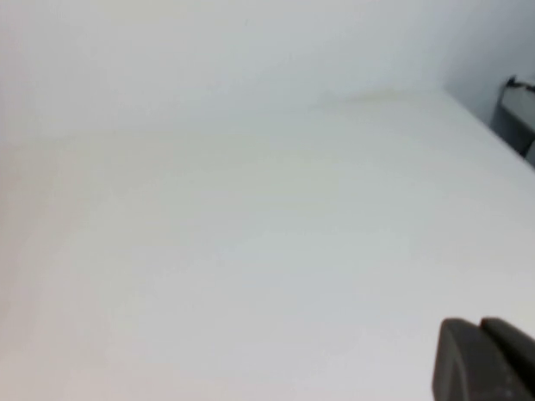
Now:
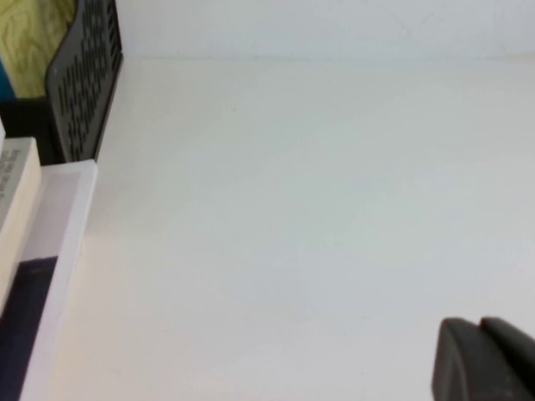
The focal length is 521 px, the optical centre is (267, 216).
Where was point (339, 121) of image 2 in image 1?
[197, 186]
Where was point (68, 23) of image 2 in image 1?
out of view
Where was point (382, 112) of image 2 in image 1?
[234, 171]
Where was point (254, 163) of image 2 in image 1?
[125, 239]
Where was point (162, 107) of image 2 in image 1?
[35, 194]
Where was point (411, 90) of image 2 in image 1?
[257, 146]
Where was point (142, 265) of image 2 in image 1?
[34, 357]
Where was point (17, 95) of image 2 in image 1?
out of view
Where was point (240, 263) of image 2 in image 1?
[119, 340]
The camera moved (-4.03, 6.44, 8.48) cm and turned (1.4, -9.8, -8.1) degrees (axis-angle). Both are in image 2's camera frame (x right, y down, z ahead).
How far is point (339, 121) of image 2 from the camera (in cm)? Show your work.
Same point in image 1: (197, 186)
Lens distortion: small
With the camera's turn undone = (197, 186) rotated by (-1.4, 9.8, 8.1) degrees = (290, 196)
Shift in y = 196 - 121 = 75 px
Pixels from centre = 196 - 216 = -20 px
Depth = (focal length * move down - pixels from centre * move ahead) / shift = (521 * 6.44 - (-20) * 8.48) / 75 = (3355.24 - (-169.6)) / 75 = 3524.84 / 75 = 47.0 cm
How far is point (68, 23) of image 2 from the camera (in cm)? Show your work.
Same point in image 1: out of view, so can't triangulate
Depth ~ 47.1 cm
